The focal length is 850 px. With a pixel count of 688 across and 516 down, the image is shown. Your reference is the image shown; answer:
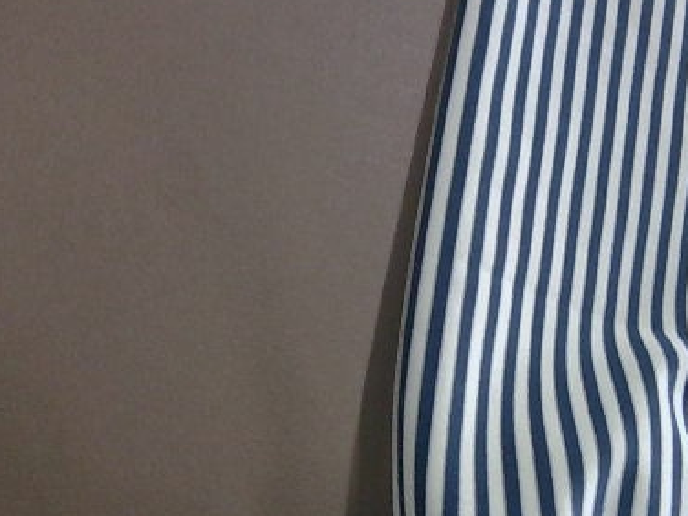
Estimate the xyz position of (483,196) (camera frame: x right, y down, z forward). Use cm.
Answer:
(3.3, -1.4, 20.0)

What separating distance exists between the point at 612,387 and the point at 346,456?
6.2 centimetres

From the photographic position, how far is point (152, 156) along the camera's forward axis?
7.18 inches

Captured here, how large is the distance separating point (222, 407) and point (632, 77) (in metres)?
0.133

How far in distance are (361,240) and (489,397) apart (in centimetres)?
4.5

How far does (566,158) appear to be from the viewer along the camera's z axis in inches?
8.22

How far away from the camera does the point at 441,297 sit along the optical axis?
0.626ft

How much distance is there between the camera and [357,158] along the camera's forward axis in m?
0.195

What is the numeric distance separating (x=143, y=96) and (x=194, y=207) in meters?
0.025

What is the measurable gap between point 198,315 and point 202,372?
12 millimetres

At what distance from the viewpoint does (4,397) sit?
16.7 centimetres

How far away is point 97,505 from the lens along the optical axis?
0.546ft

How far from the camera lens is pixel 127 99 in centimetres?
18.4

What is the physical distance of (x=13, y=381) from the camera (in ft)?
0.550

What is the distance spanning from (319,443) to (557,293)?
67 millimetres

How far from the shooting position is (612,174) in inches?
8.32

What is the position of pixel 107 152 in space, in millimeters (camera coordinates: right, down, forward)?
(-48, -21, 181)

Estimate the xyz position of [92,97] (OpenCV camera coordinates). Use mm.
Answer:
(-51, -32, 183)
